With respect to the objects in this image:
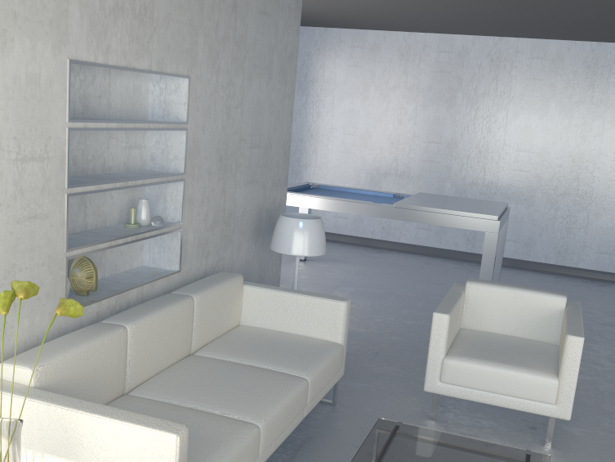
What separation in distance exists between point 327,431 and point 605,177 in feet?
17.7

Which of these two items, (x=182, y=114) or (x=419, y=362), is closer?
(x=182, y=114)

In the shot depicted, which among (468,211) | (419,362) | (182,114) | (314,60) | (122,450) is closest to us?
(122,450)

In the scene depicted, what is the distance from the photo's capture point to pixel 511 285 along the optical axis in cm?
422

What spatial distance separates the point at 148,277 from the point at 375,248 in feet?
17.5

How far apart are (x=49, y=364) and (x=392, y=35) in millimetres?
6671

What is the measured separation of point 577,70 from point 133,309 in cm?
616

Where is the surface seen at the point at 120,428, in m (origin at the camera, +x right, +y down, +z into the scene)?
(-0.57, 0.60, 2.20)

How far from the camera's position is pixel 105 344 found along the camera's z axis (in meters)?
2.77

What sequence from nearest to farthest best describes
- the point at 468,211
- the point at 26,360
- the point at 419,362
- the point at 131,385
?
the point at 26,360
the point at 131,385
the point at 419,362
the point at 468,211

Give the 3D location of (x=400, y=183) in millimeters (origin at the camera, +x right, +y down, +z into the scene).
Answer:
(1088, -551, 8483)

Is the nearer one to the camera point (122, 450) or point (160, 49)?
point (122, 450)

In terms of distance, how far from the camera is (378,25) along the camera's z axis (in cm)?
790

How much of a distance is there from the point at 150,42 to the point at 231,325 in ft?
4.97

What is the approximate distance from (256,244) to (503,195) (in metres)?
4.26

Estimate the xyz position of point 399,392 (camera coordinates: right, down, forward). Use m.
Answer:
(0.54, 0.94, 4.19)

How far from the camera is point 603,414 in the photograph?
13.5ft

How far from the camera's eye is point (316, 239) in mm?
4323

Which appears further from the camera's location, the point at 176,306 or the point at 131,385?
the point at 176,306

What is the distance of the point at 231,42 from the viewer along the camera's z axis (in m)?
3.99

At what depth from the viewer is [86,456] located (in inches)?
88.7

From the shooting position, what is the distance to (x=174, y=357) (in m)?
3.31

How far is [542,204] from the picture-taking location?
798cm
